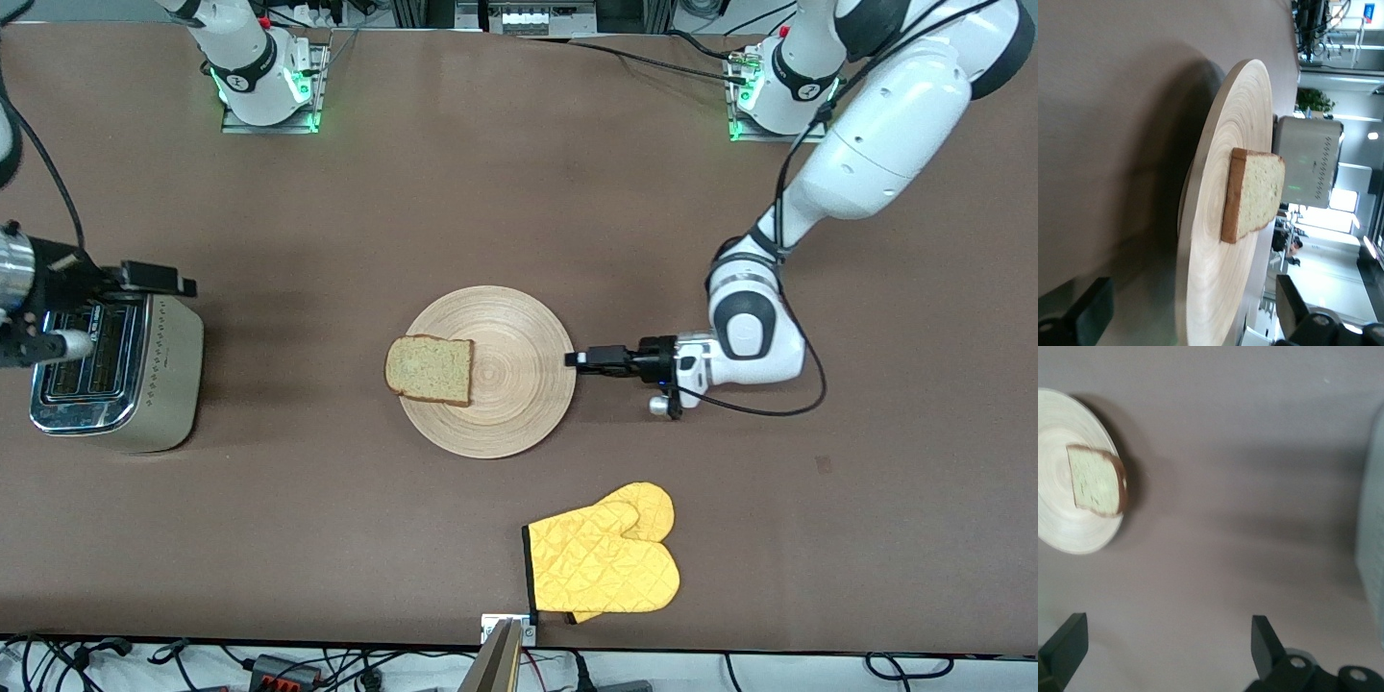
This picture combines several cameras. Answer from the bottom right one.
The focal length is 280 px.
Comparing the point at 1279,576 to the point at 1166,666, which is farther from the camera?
the point at 1166,666

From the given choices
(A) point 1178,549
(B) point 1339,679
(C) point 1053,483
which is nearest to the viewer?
(B) point 1339,679

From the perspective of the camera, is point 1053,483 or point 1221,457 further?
point 1053,483

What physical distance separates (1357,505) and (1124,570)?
43.5 centimetres

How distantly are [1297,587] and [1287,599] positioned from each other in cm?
3.0

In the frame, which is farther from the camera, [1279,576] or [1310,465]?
[1279,576]

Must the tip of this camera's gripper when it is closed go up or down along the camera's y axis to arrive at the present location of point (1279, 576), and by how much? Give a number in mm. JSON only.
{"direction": "down", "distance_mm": 34}

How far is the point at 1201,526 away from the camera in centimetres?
47.6

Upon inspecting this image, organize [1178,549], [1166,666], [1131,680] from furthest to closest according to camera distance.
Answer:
[1131,680] > [1166,666] > [1178,549]

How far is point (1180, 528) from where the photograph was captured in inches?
19.35

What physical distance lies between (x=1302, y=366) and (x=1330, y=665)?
465mm

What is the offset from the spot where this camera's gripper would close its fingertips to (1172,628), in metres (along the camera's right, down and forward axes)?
(-0.058, 0.168, 0.414)

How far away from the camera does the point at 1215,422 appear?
1.348ft

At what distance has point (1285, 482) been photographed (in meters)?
0.409

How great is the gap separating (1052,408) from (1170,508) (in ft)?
0.880

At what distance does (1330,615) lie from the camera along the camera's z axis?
45.3 centimetres

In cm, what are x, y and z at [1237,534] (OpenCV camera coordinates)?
(4.2, 2.5, 45.9)

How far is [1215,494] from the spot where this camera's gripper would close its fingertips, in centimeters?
30.5

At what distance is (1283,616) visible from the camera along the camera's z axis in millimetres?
481

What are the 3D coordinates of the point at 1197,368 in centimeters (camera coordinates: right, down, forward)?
(-2.0, -21.5, 39.5)

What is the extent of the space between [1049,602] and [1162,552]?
16.06 inches

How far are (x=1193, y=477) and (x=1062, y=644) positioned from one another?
0.359 m

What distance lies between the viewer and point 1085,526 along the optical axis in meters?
0.533

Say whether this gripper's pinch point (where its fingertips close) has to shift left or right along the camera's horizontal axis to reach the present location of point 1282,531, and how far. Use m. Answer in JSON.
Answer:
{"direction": "right", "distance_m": 0.131}

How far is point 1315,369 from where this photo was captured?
35.2cm

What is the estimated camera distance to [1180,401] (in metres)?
0.418

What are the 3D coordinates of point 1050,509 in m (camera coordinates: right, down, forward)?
(-0.338, -0.021, 0.563)
